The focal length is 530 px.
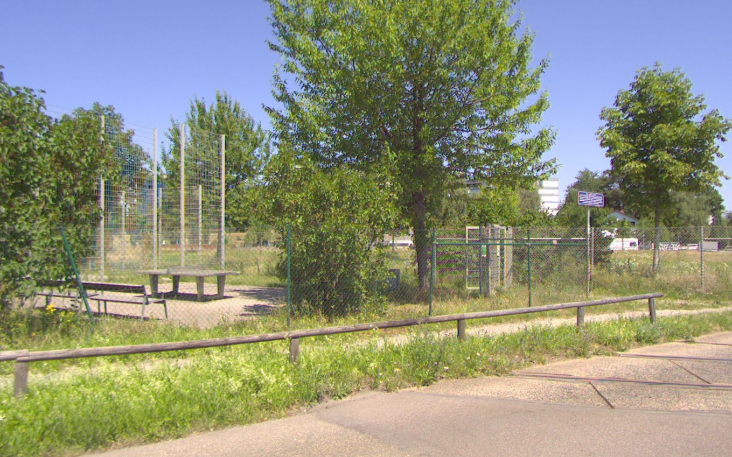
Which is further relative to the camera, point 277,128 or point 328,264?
point 277,128

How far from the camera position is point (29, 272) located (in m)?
7.70

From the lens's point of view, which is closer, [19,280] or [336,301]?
[19,280]

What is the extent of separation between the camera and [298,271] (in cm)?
1159

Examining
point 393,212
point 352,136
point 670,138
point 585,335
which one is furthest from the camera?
point 670,138

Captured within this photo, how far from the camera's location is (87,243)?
8336 millimetres

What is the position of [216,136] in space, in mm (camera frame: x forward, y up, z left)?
(26675, 4487, 7645)

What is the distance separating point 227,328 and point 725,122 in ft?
52.8

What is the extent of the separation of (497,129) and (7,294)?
12.3 meters

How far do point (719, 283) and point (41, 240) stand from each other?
17.2 m

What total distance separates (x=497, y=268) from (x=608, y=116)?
239 inches

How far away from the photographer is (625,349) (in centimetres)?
761

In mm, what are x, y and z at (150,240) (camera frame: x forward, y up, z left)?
(21397, -467, 8921)

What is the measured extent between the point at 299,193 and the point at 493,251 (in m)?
8.44

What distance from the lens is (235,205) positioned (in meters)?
26.5

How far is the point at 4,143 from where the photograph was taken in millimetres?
7292

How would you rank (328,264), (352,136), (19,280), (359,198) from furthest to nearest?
(352,136) > (328,264) > (359,198) > (19,280)

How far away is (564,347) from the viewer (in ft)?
24.6

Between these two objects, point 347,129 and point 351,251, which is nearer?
point 351,251

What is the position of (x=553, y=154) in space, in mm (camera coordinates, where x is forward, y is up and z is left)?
(13441, 1742, -4587)

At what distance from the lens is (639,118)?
18235 millimetres

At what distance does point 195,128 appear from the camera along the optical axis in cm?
2670

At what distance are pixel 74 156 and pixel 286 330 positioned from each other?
4.38 m
